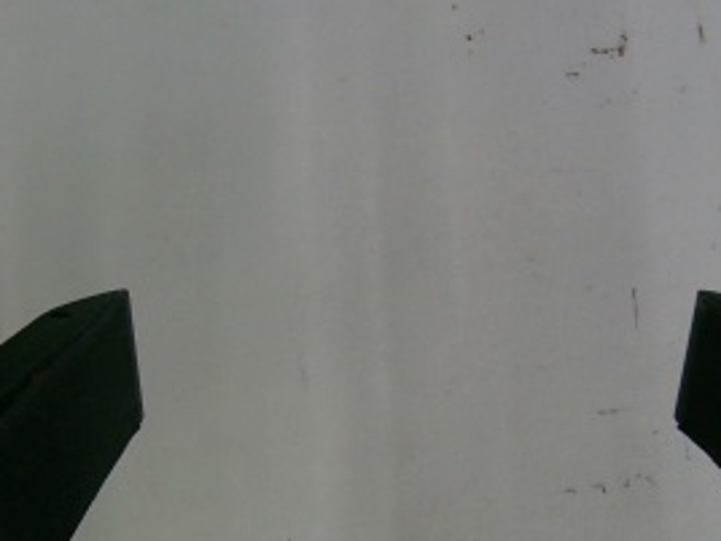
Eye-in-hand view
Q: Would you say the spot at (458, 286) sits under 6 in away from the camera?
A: no
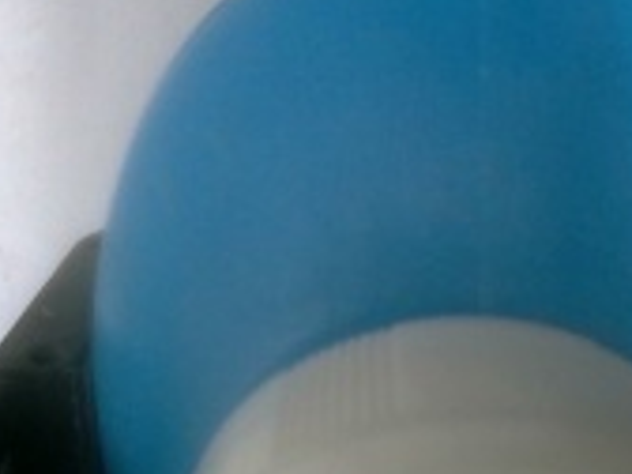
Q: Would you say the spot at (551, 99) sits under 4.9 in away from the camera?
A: yes
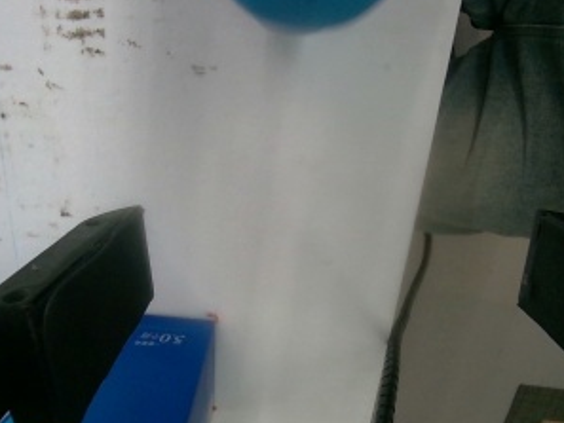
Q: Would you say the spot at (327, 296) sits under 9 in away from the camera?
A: no
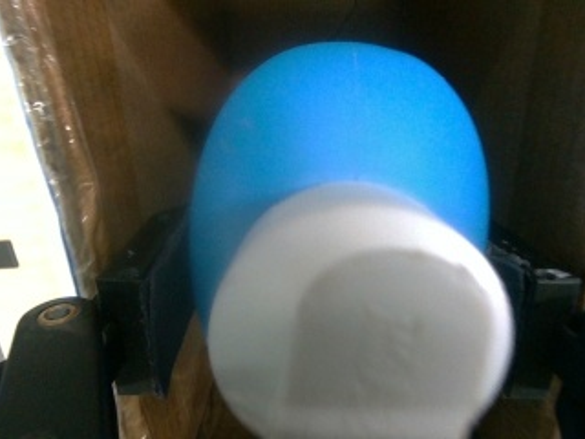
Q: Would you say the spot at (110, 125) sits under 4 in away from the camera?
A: yes
